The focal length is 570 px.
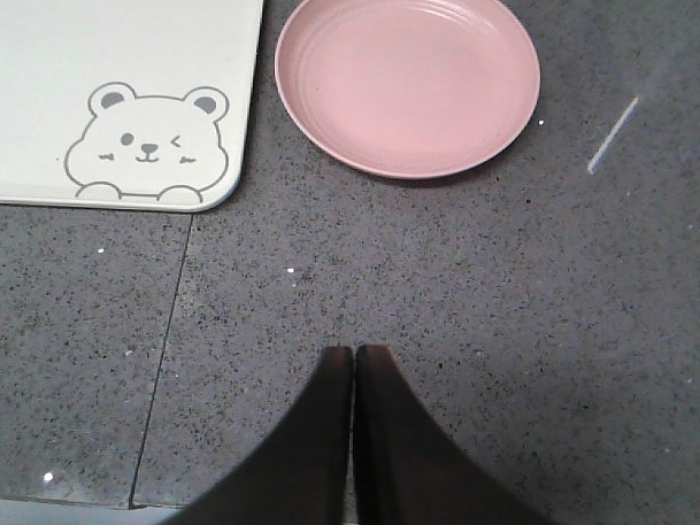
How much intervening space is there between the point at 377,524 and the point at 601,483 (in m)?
0.321

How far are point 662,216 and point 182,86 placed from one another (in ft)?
1.215

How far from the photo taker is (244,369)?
363 mm

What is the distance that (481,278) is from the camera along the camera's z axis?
38.9 centimetres

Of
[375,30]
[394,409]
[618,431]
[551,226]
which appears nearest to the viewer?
[394,409]

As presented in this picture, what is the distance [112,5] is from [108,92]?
9.0 cm

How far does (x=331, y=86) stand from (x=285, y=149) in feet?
0.212

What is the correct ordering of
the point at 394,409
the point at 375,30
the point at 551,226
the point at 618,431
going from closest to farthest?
1. the point at 394,409
2. the point at 618,431
3. the point at 551,226
4. the point at 375,30

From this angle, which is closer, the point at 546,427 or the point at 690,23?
the point at 546,427

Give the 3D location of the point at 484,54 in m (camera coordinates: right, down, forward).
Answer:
(0.107, -0.166, 0.448)

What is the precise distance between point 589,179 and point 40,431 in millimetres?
403

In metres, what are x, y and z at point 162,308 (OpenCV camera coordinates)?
(-0.123, 0.030, 0.377)

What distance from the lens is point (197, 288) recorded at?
38.2 cm

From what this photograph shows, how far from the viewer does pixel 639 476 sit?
344 mm

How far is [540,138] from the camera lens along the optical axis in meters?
0.433

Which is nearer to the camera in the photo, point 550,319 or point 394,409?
point 394,409

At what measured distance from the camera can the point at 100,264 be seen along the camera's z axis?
387mm

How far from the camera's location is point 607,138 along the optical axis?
17.15 inches

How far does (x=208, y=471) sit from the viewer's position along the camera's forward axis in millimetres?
341

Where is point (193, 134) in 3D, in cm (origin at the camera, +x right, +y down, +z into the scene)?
(-11.6, -9.5, 42.2)

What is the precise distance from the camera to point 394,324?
37.5cm

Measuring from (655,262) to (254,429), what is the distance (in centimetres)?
29.2

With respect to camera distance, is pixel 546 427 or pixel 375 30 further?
pixel 375 30
